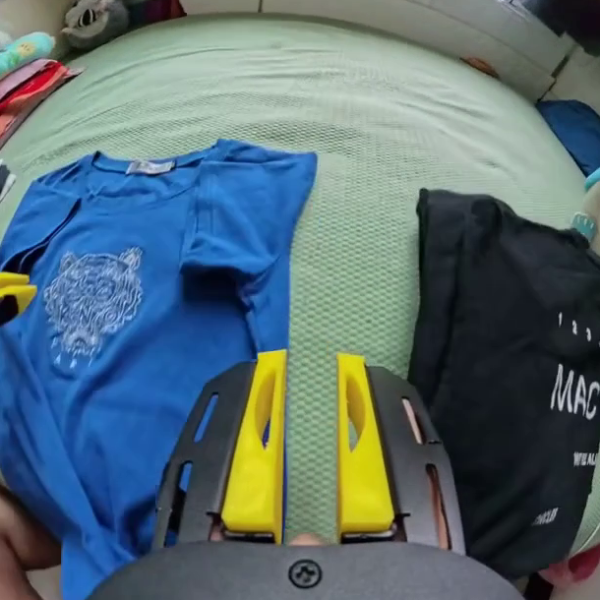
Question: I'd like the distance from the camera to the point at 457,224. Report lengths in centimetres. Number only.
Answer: 22.8

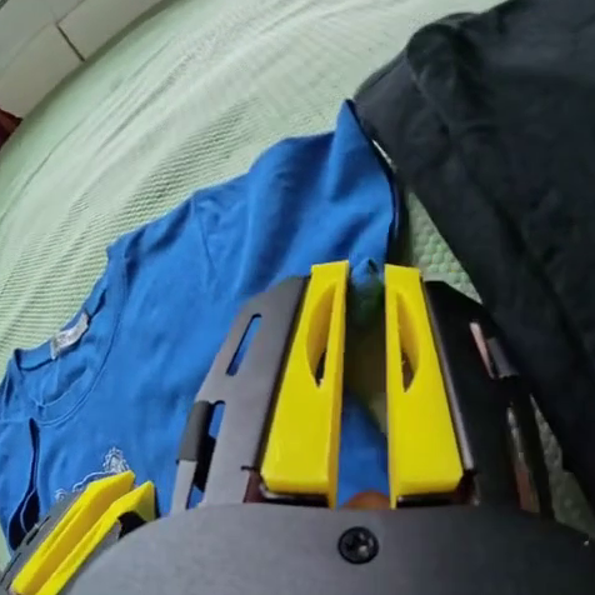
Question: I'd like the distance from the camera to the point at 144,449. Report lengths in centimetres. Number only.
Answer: 23.5

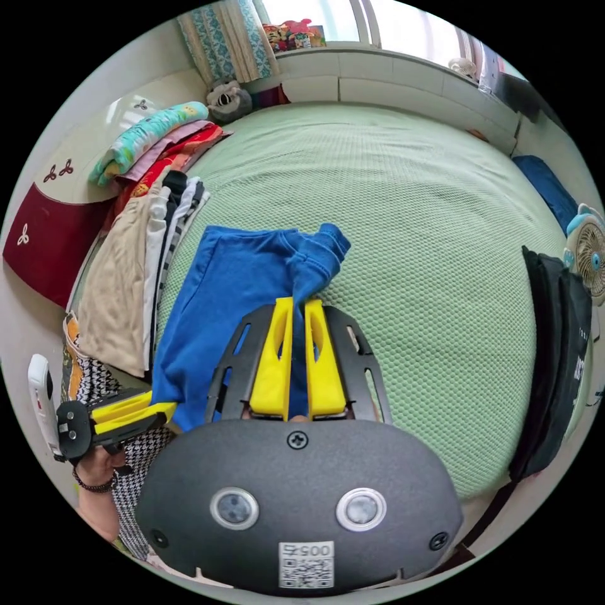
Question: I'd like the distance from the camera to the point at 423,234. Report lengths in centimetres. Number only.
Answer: 22.3

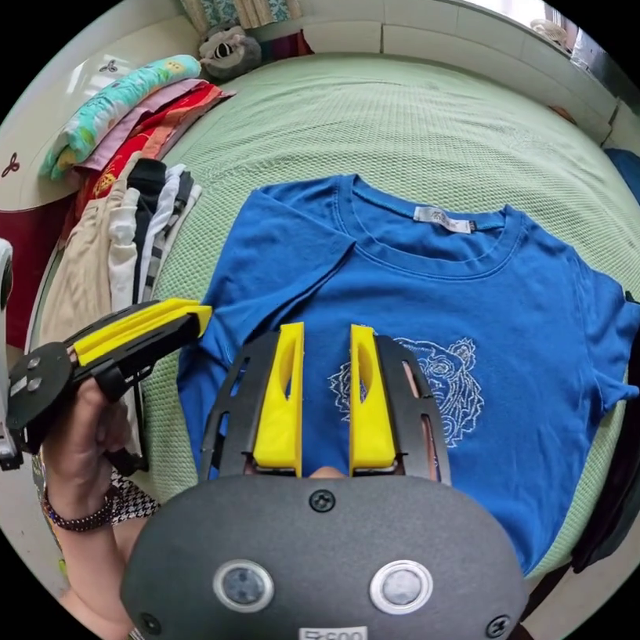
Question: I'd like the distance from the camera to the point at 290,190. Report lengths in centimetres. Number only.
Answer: 24.1

